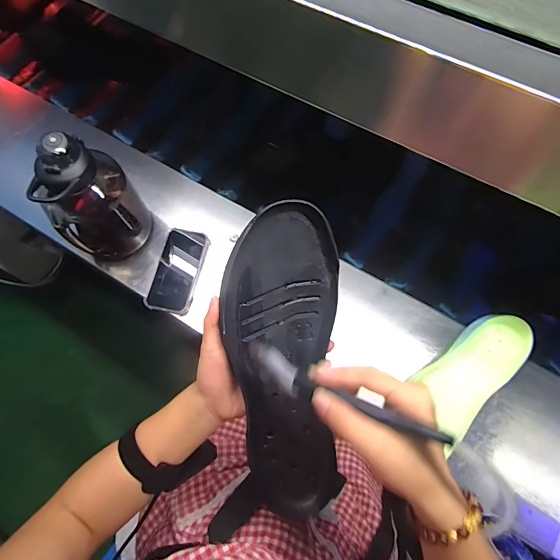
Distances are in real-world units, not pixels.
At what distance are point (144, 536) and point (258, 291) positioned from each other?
0.384 m

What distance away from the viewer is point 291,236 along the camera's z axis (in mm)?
363

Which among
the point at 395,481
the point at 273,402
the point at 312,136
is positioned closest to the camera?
the point at 395,481

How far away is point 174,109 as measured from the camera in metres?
0.993

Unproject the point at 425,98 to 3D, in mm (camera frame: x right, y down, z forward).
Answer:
(197, -246, 516)

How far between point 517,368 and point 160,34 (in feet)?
2.390

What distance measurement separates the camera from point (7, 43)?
1.010 m

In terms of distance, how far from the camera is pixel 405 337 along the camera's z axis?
61.7 centimetres

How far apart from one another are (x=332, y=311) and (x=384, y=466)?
15.5 cm

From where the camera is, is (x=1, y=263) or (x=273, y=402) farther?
(x=1, y=263)

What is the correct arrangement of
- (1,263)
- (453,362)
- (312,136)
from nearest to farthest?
(453,362) → (312,136) → (1,263)

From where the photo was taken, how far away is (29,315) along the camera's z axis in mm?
1447

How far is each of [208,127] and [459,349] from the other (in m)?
0.665

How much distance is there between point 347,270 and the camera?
0.667m

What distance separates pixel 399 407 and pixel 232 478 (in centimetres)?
32.2

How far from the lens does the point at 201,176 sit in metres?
0.819

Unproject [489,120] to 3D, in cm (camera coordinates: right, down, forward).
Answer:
(26.5, -20.2, 48.2)

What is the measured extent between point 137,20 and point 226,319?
0.490 meters

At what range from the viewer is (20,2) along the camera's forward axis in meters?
0.948

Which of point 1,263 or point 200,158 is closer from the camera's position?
point 200,158

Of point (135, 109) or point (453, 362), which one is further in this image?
point (135, 109)

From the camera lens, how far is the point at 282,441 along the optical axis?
0.385m

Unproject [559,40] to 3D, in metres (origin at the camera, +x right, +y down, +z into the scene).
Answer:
(0.206, -0.176, 0.280)
